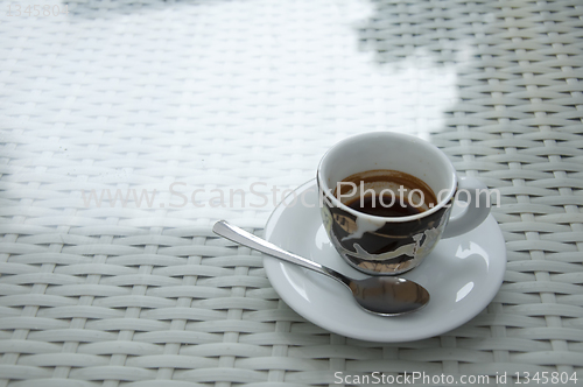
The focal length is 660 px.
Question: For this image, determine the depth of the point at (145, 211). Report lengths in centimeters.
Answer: 37.7 cm

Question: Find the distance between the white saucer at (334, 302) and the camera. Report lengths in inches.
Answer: 12.3 in

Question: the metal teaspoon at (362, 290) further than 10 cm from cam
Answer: Yep

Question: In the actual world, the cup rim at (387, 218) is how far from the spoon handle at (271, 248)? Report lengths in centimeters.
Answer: 6.6 cm

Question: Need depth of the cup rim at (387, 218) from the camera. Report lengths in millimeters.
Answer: 293 mm

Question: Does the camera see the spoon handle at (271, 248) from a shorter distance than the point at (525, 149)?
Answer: Yep

